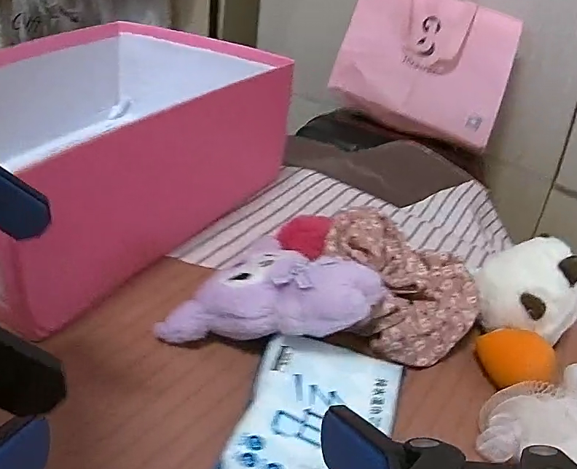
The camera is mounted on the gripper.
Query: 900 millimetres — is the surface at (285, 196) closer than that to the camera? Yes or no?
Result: Yes.
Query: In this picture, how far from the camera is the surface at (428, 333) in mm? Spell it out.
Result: Three hundred nine millimetres.
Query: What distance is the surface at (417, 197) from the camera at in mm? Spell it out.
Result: Five hundred eighty-one millimetres.
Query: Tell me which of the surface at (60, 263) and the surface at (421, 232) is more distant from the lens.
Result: The surface at (421, 232).
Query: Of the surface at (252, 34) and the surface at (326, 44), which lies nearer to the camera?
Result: The surface at (326, 44).
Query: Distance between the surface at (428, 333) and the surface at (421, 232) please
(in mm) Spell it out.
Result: One hundred sixty-one millimetres.
